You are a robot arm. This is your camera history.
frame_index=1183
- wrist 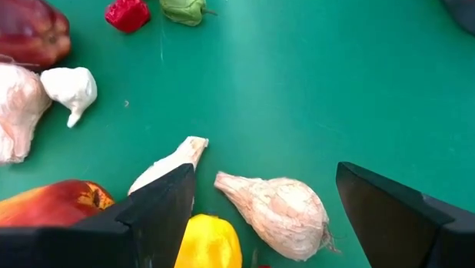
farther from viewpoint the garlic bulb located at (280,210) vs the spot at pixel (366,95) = spot at pixel (366,95)
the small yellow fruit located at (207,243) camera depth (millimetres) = 124
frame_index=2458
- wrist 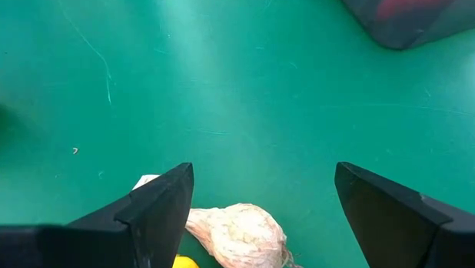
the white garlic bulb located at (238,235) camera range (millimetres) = 135
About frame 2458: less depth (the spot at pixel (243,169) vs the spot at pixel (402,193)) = spot at pixel (402,193)
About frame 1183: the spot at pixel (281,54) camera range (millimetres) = 210
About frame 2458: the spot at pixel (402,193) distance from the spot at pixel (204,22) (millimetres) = 233
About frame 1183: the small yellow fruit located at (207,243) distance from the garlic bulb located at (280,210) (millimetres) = 40
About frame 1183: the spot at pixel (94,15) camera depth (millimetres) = 230
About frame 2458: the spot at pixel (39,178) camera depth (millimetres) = 183
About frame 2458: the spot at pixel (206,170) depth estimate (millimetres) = 189
